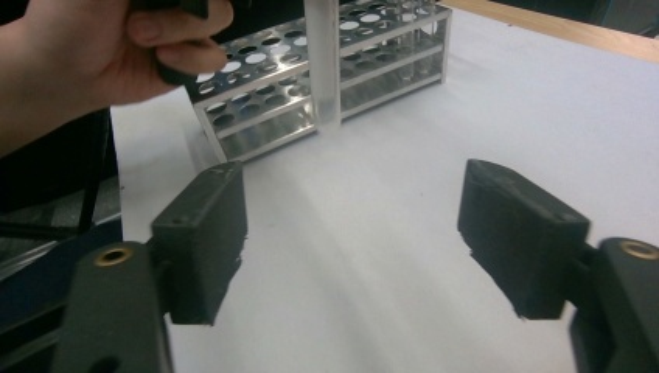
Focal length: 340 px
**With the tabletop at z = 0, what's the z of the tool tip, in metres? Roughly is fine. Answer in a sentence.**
I'd estimate 0.10 m.

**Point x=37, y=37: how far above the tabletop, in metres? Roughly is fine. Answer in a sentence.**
It's 0.14 m up.

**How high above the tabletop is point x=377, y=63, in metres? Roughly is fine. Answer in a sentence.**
Its height is 0.04 m.

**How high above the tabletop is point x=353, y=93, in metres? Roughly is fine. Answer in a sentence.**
It's 0.02 m up.

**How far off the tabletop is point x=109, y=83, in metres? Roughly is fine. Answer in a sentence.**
It's 0.10 m up.

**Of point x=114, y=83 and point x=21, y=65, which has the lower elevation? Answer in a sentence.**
It's point x=114, y=83.

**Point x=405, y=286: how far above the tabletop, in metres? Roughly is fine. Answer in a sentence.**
It's 0.00 m up.

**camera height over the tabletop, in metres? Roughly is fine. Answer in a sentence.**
It's 0.19 m up.

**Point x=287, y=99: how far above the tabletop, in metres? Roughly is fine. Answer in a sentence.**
Its height is 0.04 m.

